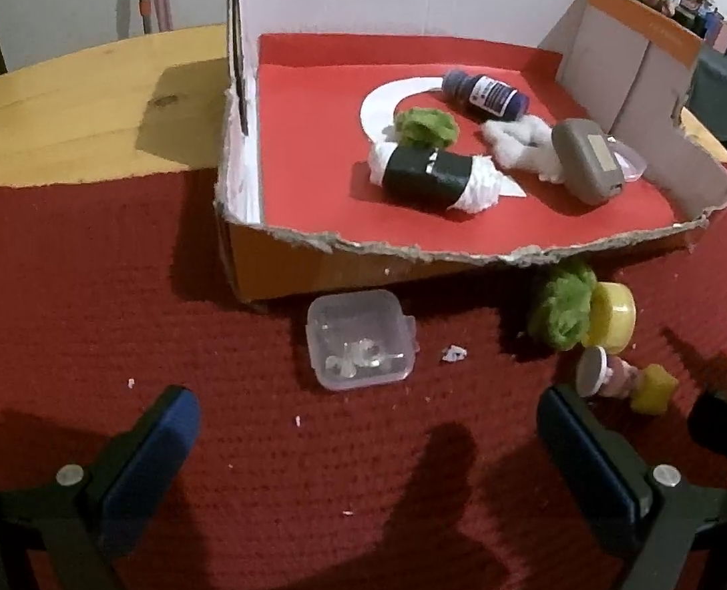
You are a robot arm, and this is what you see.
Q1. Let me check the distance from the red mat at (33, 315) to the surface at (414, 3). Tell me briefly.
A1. Close to 31 centimeters.

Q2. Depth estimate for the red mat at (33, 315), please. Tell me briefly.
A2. Estimated at 14 centimeters.

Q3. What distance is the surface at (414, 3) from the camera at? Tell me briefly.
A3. Depth: 24 centimeters.

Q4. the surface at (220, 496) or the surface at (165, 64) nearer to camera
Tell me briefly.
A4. Looks like the surface at (220, 496).

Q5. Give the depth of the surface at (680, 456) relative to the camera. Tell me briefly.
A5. Approximately 13 centimeters.

